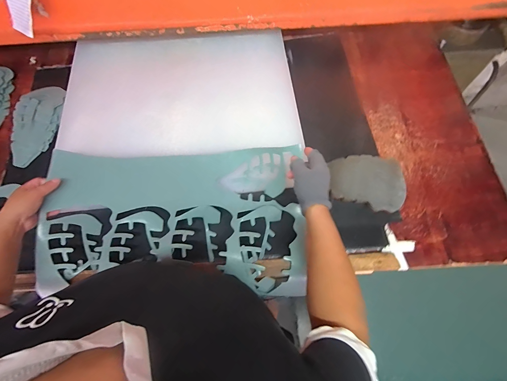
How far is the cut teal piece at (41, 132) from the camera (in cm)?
67.5
